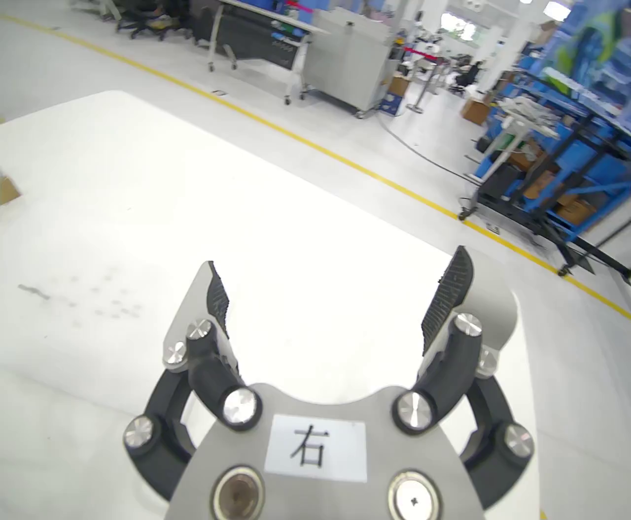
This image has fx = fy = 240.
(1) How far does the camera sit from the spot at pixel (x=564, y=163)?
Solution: 190.5 centimetres
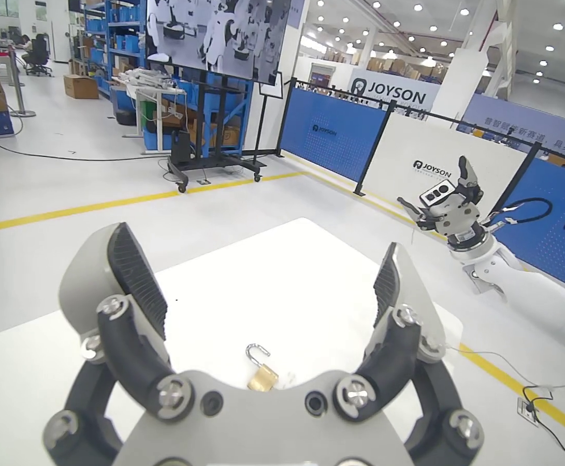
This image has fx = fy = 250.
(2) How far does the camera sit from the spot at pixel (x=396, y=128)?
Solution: 283.2 centimetres
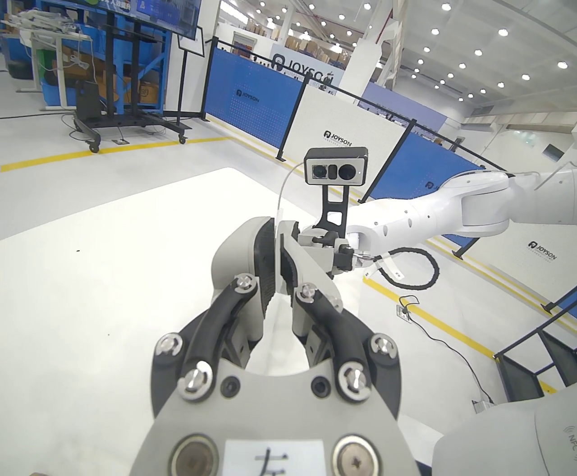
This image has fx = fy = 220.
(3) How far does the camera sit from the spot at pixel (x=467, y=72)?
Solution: 487.4 centimetres
